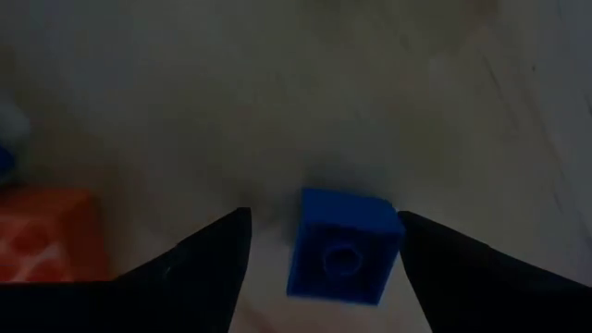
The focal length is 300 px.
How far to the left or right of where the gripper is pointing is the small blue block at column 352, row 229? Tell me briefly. For the small blue block at column 352, row 229: 0.6 cm to the right.
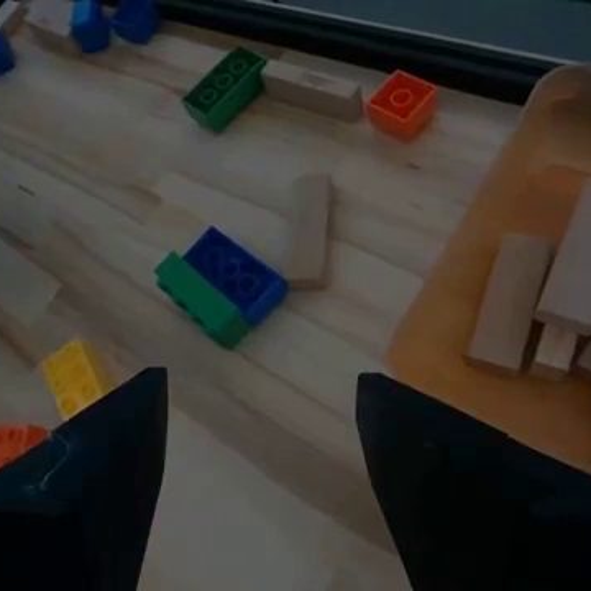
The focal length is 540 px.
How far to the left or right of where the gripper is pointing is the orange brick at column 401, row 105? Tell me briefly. For the orange brick at column 401, row 105: 10.4 cm to the right.
